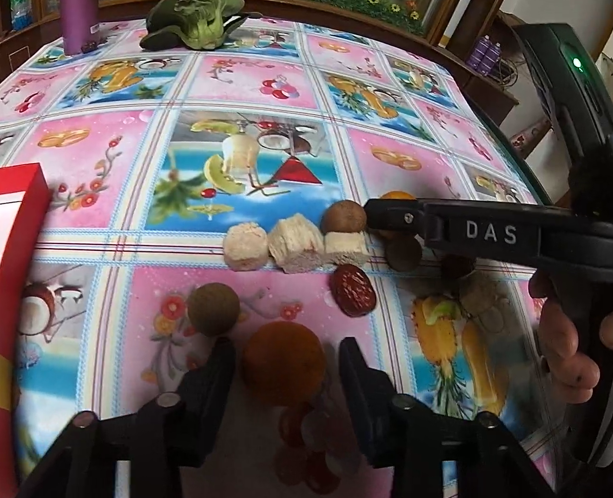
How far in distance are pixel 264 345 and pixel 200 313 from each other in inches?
1.26

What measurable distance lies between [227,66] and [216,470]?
350mm

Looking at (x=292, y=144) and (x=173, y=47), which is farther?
(x=173, y=47)

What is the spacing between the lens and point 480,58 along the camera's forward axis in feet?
3.324

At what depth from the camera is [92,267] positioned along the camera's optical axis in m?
0.119

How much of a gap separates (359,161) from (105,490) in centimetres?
24.0

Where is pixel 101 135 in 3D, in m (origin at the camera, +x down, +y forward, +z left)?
(-0.091, 0.170, 0.152)

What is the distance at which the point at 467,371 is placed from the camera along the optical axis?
0.475 feet

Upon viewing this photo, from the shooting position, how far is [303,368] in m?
0.098

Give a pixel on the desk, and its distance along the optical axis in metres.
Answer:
[240,87], 0.247 metres

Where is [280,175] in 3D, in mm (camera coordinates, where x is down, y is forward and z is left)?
(-48, 188, 17)

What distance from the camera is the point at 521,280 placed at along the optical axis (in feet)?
0.687

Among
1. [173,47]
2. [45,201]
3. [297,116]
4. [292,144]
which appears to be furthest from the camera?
[173,47]

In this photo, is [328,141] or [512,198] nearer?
[328,141]

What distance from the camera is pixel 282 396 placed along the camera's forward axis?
95mm

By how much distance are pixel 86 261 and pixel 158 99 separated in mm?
167

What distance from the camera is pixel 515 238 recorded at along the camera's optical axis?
8.5 centimetres

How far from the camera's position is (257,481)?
8.9 centimetres
